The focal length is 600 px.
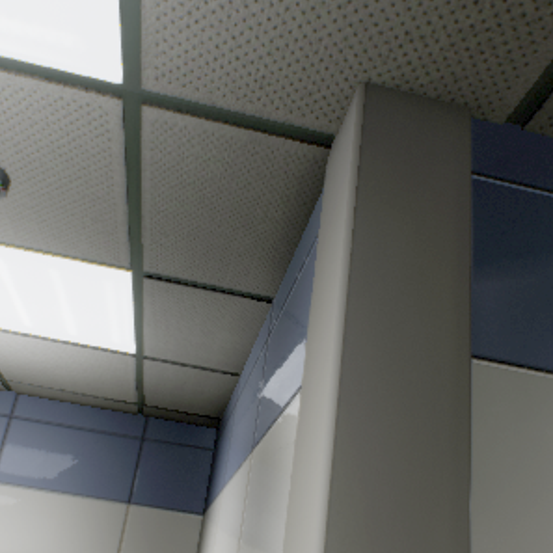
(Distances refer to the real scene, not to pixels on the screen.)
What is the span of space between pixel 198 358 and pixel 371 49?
2189 mm

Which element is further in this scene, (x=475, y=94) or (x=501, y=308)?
(x=475, y=94)

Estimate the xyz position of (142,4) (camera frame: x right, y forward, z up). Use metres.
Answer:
(-0.31, 1.48, 0.61)

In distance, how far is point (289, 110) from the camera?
1.71 meters

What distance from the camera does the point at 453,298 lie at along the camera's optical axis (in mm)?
1336

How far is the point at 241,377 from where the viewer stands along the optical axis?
3442 millimetres

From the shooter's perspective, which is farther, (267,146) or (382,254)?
(267,146)

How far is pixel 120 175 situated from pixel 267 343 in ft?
3.09

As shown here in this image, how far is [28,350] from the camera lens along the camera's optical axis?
3575 millimetres

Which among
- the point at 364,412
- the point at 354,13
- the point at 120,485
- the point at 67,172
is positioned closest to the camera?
the point at 364,412

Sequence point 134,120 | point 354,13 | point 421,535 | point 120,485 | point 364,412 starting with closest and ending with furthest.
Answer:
point 421,535
point 364,412
point 354,13
point 134,120
point 120,485

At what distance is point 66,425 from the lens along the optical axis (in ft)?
14.4

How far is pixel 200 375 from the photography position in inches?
141

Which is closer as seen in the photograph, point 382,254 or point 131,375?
point 382,254

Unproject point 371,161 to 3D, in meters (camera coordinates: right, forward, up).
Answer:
(0.22, 1.48, 0.26)

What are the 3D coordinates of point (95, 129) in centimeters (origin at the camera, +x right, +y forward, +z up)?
(-54, 185, 42)

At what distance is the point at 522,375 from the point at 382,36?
2.74 feet

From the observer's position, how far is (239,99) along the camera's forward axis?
5.55ft

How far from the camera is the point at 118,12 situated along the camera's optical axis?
4.95 ft

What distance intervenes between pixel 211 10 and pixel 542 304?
1.02 meters

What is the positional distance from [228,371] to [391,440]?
7.84ft

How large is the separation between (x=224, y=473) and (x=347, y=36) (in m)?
2.47

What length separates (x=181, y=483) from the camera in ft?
14.2
